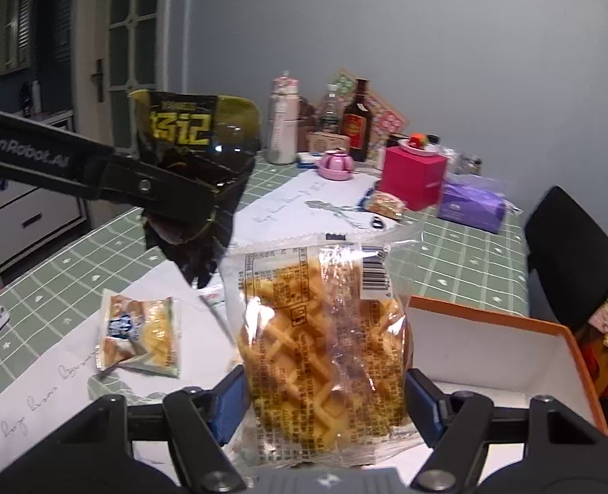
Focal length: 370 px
Measured from the camera, point column 537, row 80 is 31.0 inches away.
Measured from the camera, point column 99, row 52 is 63.2 inches away.
Measured from the camera, point column 410, row 97 is 39.0 inches away.
